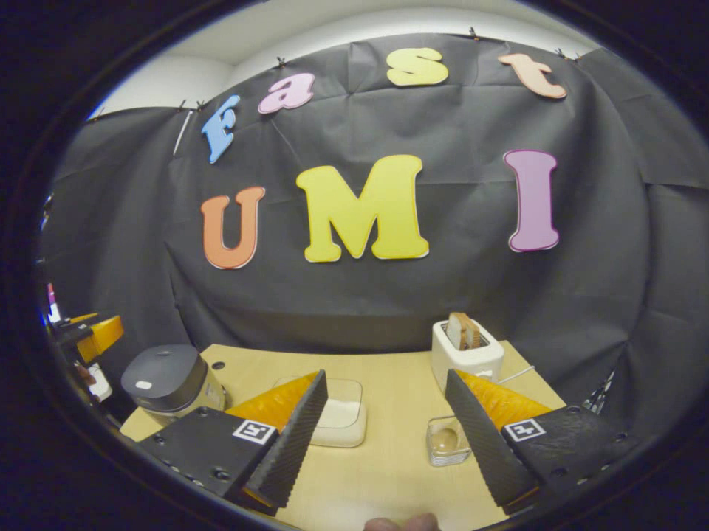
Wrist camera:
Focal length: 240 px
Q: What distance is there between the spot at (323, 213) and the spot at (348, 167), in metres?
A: 0.163 m
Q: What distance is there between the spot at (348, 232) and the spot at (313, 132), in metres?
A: 0.387 m
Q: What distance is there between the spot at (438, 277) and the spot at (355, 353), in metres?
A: 0.396 m
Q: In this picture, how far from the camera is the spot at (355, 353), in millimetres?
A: It's roughly 752 mm from the lens.
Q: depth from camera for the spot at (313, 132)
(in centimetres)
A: It's roughly 64.3 cm from the lens.
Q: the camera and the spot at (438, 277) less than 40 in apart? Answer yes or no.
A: Yes
